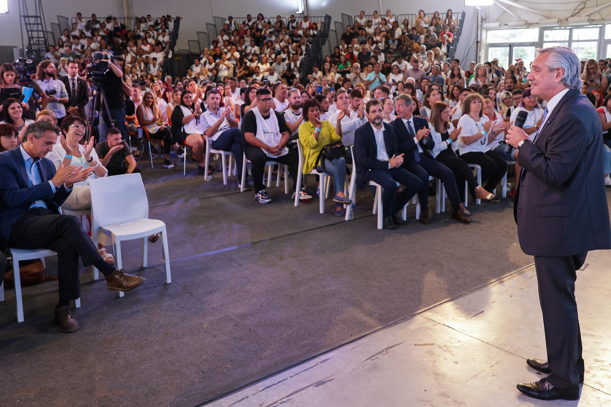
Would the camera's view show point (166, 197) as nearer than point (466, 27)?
Yes

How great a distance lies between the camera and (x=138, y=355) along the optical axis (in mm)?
2662

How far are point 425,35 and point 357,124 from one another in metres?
9.48

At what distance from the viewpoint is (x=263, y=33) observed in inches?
627

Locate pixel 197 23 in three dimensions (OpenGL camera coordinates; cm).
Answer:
(-373, 624, -1759)

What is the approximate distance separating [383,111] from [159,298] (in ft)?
8.91

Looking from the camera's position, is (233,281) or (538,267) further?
(233,281)

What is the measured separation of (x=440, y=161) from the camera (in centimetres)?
545

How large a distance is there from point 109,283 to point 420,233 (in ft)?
8.76

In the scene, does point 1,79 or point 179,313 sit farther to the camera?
point 1,79

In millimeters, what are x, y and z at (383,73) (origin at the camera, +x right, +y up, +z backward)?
(1959, 3284, -12912)

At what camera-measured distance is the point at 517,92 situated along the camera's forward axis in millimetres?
7143

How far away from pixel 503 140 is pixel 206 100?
3799 mm

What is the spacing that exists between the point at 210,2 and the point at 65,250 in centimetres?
1650

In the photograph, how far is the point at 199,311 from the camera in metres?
3.15

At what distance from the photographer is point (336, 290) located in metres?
3.42

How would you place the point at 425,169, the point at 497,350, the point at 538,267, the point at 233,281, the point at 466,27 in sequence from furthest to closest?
the point at 466,27 → the point at 425,169 → the point at 233,281 → the point at 497,350 → the point at 538,267

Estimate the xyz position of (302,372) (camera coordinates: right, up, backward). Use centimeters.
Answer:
(-1, -80, -250)

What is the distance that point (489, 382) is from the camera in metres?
2.41

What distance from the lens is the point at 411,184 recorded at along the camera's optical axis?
189 inches

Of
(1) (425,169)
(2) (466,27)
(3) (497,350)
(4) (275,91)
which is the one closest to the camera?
(3) (497,350)

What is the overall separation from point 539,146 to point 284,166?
4300 mm

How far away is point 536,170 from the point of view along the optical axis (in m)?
2.06
